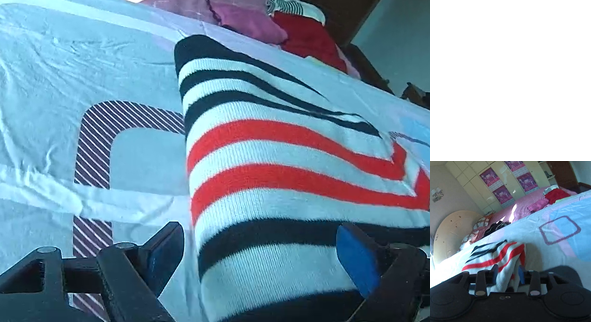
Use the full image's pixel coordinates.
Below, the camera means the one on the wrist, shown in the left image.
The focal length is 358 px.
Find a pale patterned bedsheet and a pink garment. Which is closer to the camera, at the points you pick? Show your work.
Pale patterned bedsheet: pixel (16, 83), depth ≈ 21.3 cm
Pink garment: pixel (248, 24), depth ≈ 114.2 cm
Comparison: 21.3 < 114.2
Answer: pale patterned bedsheet
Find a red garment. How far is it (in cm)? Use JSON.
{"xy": [309, 38], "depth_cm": 134.5}
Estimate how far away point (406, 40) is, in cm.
293.7
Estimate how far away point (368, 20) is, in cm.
338.1
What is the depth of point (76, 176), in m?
0.19
